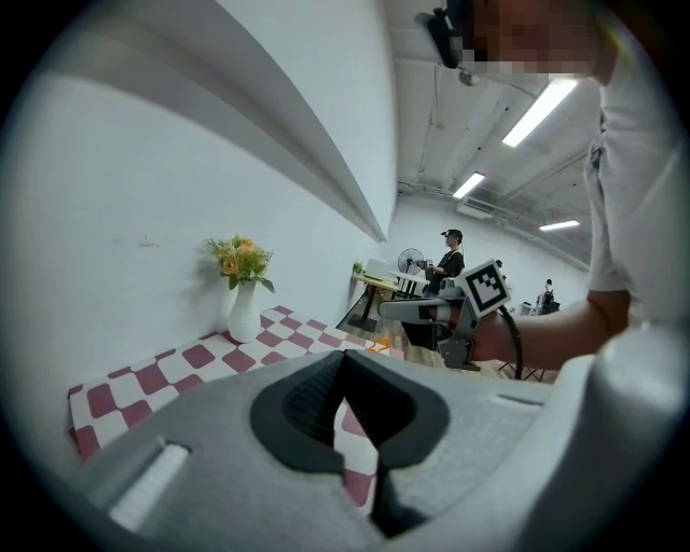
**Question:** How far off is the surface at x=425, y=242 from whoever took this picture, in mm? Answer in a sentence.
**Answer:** Along the camera's viewing axis, the surface at x=425, y=242 is 4180 mm out.

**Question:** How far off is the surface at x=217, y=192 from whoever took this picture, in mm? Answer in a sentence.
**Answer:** Along the camera's viewing axis, the surface at x=217, y=192 is 336 mm out.

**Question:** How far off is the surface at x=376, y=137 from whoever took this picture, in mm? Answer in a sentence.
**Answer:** Along the camera's viewing axis, the surface at x=376, y=137 is 998 mm out.

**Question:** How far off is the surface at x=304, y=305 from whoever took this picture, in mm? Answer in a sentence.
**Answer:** Along the camera's viewing axis, the surface at x=304, y=305 is 1025 mm out.

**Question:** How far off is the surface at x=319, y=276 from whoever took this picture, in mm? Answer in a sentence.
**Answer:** Along the camera's viewing axis, the surface at x=319, y=276 is 1133 mm out.

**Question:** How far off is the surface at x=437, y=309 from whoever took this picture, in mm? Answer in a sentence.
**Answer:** Along the camera's viewing axis, the surface at x=437, y=309 is 209 mm out.

